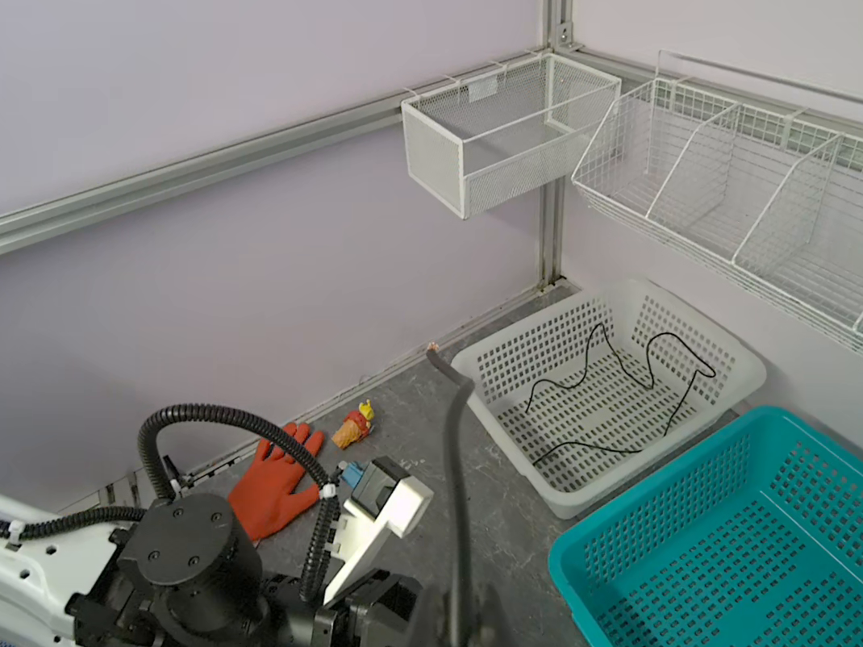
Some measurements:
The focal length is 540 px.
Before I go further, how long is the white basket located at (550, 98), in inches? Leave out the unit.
11.9
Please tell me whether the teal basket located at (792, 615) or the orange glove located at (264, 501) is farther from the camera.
orange glove
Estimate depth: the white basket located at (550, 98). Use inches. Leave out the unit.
33.3
